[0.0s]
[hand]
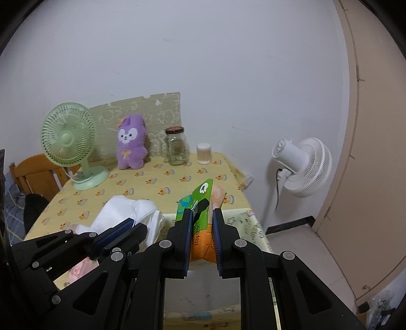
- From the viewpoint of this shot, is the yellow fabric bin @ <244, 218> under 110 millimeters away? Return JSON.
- {"answer": false}
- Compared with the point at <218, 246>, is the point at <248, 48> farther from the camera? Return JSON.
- {"answer": true}
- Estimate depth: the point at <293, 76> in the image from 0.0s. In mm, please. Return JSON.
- {"answer_mm": 559}
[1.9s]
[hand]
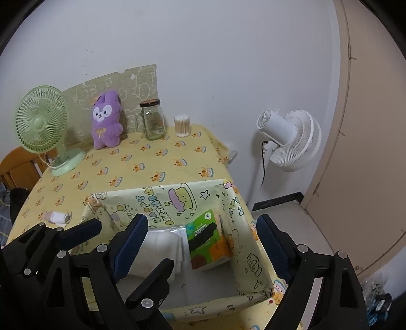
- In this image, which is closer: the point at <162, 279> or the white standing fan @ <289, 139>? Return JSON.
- {"answer": "point at <162, 279>"}
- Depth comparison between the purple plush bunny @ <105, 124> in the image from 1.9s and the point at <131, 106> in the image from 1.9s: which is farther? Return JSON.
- {"answer": "point at <131, 106> in the image from 1.9s"}
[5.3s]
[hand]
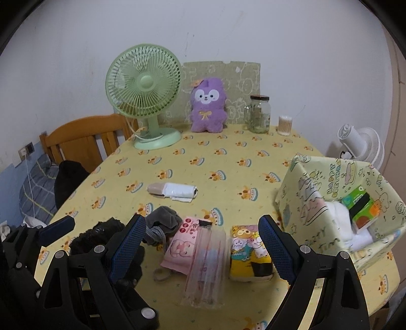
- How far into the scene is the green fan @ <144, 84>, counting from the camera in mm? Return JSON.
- {"answer_mm": 325}
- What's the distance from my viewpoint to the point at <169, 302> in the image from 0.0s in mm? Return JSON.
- {"answer_mm": 174}
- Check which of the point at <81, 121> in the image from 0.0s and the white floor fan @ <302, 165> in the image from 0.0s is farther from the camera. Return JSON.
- {"answer": "white floor fan @ <302, 165> in the image from 0.0s"}
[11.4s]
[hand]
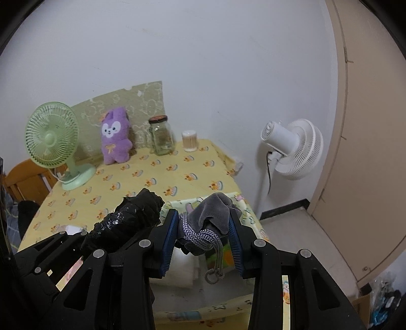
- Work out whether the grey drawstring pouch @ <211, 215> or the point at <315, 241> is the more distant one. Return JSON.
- {"answer": "point at <315, 241>"}
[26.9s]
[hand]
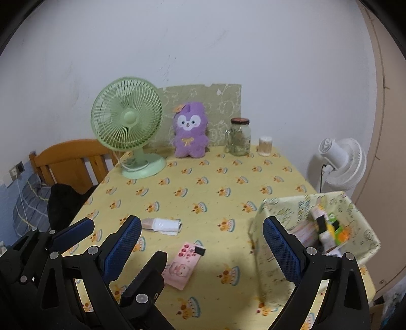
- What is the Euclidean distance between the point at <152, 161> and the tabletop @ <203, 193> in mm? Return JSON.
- {"answer_mm": 252}
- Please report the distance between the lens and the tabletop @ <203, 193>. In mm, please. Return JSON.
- {"answer_mm": 412}
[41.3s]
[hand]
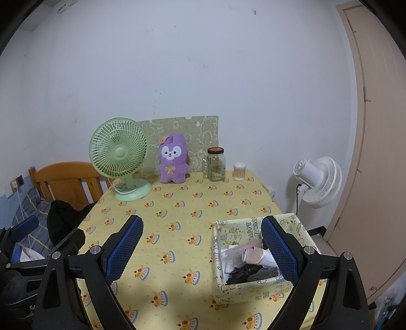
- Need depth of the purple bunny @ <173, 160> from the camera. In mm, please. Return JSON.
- {"answer_mm": 663}
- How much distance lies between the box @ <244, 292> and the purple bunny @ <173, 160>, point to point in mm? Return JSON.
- {"answer_mm": 569}
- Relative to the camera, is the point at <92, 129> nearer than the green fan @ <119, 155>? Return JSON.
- {"answer": false}
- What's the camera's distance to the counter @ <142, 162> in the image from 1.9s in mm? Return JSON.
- {"answer_mm": 421}
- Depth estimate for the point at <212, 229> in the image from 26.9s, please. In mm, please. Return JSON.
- {"answer_mm": 306}
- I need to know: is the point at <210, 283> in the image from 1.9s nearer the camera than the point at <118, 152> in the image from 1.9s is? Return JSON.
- {"answer": true}
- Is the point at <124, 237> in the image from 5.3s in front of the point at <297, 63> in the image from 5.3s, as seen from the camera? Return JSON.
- {"answer": true}
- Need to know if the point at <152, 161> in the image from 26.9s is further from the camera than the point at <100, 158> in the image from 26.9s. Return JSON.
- {"answer": false}
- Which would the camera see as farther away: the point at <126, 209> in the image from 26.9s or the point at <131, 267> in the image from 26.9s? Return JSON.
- {"answer": "point at <126, 209> in the image from 26.9s"}
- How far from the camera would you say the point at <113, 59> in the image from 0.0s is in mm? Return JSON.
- {"answer_mm": 455}
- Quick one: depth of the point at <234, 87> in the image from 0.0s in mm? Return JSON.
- {"answer_mm": 584}
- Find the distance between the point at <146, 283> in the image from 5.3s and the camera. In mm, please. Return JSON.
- {"answer_mm": 147}
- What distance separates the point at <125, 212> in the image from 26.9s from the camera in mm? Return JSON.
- {"answer_mm": 356}
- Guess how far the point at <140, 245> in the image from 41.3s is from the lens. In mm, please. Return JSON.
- {"answer_mm": 367}
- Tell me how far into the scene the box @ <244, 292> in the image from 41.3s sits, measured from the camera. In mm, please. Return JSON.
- {"answer_mm": 180}
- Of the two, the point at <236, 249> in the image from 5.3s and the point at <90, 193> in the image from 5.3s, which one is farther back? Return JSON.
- {"answer": "point at <90, 193> in the image from 5.3s"}
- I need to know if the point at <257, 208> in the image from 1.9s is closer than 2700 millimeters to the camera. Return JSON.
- {"answer": true}
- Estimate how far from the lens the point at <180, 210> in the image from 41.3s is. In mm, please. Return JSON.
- {"answer_mm": 515}
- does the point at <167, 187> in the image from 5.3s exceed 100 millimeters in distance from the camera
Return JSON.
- {"answer": true}
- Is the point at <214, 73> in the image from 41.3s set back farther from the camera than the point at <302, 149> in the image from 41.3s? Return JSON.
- {"answer": false}
